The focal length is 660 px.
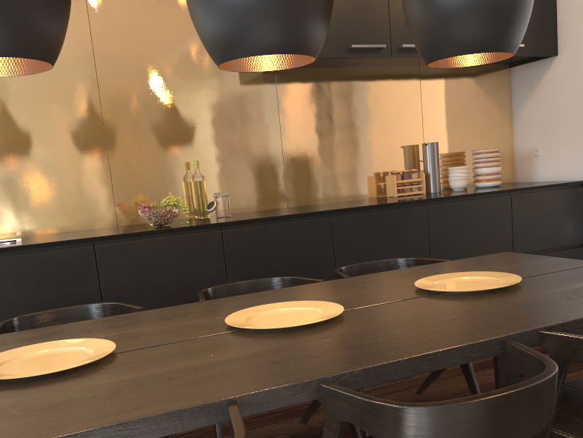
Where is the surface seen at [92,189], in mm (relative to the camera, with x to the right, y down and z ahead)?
(-1134, -163, 3832)

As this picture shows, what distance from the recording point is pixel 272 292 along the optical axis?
2412 mm

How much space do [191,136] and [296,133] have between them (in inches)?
27.0

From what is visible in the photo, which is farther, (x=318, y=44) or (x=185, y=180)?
(x=185, y=180)

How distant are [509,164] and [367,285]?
3002 mm

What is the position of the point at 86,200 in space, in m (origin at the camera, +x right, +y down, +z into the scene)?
(-1.17, -0.10, 3.82)

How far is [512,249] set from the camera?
13.5ft

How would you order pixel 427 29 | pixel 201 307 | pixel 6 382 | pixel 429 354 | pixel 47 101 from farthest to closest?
pixel 47 101 > pixel 201 307 > pixel 427 29 > pixel 6 382 > pixel 429 354

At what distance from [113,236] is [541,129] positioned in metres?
3.11

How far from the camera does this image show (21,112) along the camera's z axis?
3691 millimetres

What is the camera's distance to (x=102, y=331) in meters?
2.01

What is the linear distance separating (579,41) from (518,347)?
137 inches

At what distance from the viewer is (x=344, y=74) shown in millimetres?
4413

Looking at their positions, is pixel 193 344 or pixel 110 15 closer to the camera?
pixel 193 344

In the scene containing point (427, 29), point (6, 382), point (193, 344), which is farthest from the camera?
point (427, 29)

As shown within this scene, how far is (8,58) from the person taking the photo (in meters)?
1.79

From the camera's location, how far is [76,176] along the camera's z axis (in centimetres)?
380

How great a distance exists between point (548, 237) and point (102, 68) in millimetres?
2928

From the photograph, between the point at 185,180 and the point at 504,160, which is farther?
the point at 504,160

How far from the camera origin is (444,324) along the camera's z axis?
1.69 metres

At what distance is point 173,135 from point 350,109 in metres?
1.19

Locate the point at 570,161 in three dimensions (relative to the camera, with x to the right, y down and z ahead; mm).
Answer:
(1906, -394, 4445)

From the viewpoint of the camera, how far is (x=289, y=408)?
10.0 feet
